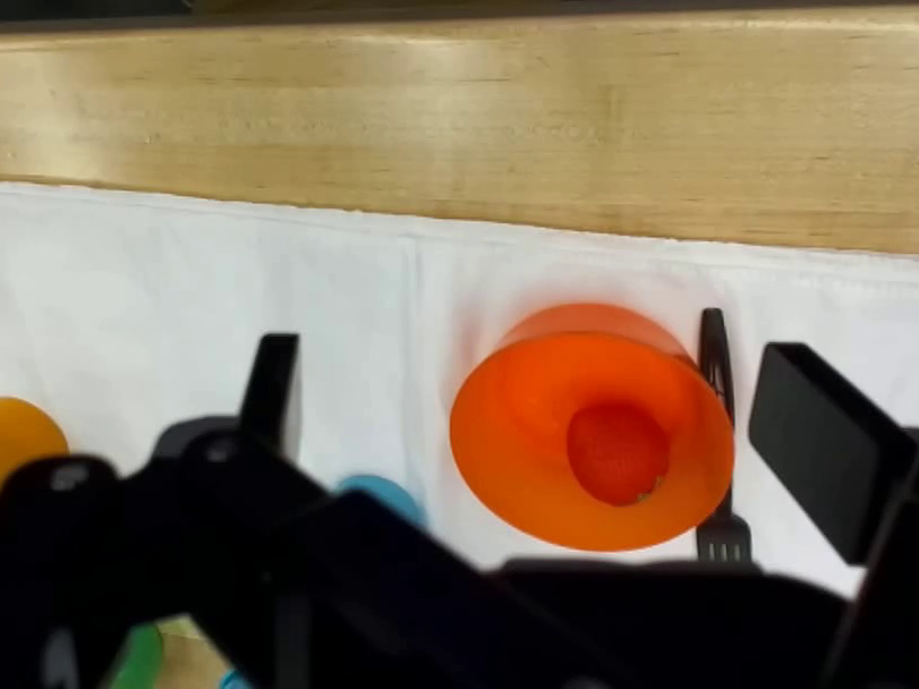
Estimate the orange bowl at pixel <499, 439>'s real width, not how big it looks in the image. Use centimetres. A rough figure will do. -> 12 centimetres.
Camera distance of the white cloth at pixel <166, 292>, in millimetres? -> 448 millimetres.
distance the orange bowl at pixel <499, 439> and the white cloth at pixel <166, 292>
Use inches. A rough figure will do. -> 8 inches.
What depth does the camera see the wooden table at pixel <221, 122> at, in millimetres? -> 393 millimetres.
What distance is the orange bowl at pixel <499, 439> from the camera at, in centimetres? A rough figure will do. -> 40 centimetres.
